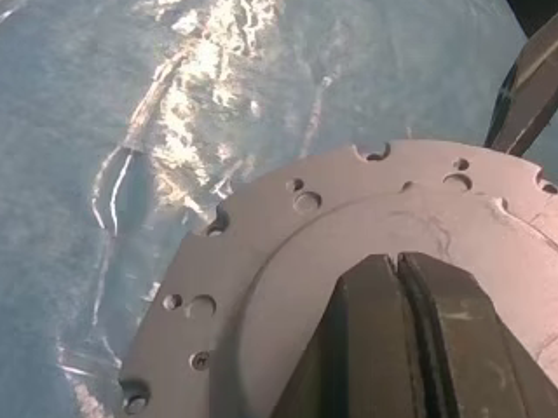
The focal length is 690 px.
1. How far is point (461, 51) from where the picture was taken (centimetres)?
approximately 40.9 cm
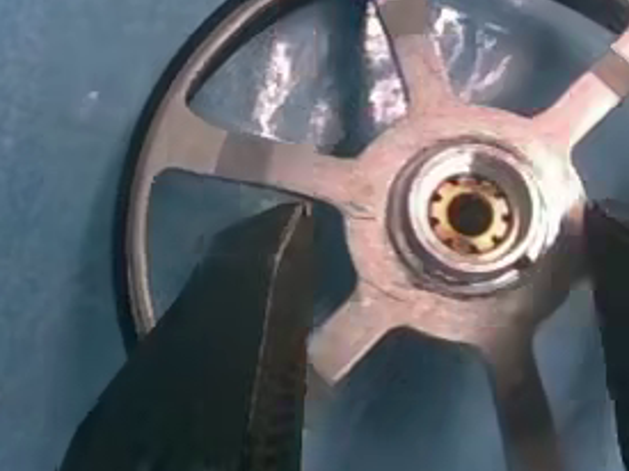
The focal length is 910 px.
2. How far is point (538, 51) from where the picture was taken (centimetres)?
approximately 14.7 cm
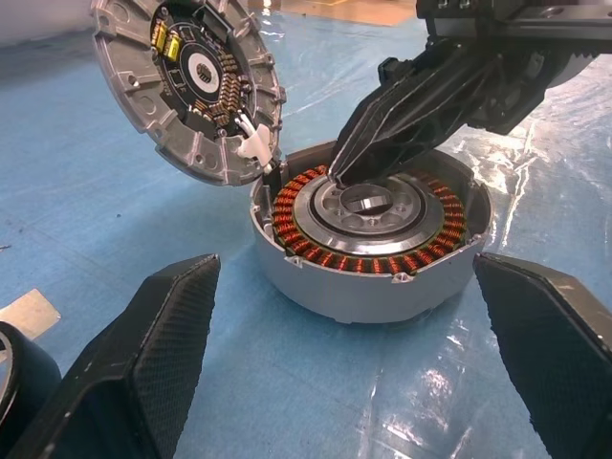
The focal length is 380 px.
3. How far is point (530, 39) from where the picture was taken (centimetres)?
approximately 12.1 cm
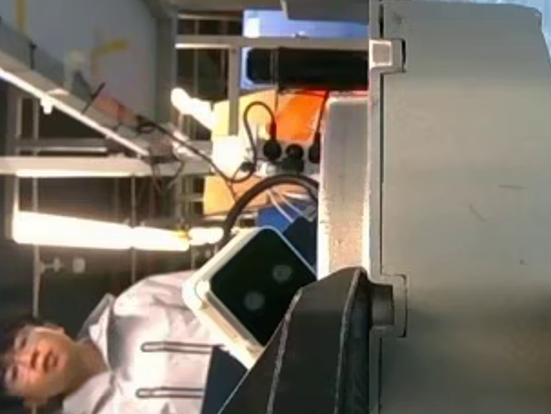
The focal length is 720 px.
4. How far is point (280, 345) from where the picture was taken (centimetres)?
approximately 7.6 cm
